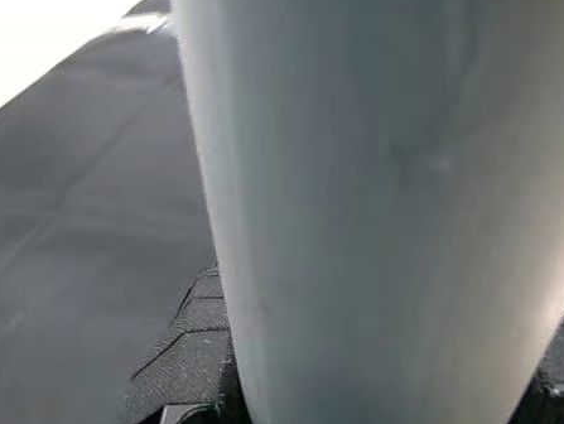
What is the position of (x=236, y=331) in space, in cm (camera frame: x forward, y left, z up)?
(5.7, 0.5, -1.3)

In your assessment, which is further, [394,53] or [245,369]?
[245,369]

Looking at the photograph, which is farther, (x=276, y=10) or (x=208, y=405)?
(x=208, y=405)

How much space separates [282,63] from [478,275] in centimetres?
2.7

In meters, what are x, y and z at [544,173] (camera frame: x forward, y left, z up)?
(0.043, -0.023, 0.003)

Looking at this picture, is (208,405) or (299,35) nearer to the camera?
(299,35)

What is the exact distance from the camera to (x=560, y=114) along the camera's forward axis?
0.040 m

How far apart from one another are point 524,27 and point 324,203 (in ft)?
0.069

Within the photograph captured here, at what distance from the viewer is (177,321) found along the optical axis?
72 millimetres

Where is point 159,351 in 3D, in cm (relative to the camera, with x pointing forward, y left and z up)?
(6.8, 1.6, -1.9)

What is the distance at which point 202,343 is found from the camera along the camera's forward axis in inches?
2.66

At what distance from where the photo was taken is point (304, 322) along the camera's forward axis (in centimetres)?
5.4

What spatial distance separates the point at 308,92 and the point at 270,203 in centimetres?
1.2

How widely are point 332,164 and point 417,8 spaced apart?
1.4 cm

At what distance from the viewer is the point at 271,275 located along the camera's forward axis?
5.3cm

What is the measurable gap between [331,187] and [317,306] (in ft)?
0.047

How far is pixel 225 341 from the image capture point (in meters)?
0.068

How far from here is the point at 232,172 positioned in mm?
50

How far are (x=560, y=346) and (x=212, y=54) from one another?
0.188 feet

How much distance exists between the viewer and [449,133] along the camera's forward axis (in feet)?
0.133

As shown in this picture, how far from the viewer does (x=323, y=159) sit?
0.044 meters
